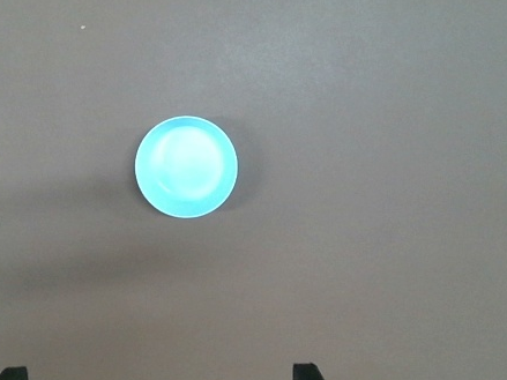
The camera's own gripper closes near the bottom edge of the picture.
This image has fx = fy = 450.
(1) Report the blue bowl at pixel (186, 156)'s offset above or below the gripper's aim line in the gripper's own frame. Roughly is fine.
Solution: 3 inches up
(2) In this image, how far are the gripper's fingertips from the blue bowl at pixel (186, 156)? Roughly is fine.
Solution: 17 inches
